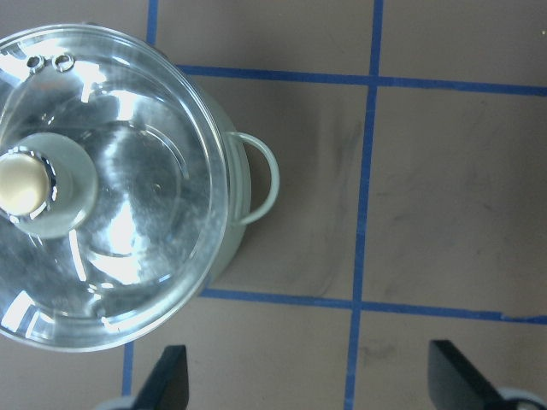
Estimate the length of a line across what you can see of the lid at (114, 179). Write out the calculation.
True size ≈ 22.8 cm
Edges: (114, 31), (114, 345)
Size in the image = 345 - 31 = 314 px
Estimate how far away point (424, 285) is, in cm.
41.7
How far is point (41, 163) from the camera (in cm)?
23.6
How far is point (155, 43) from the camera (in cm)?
42.3
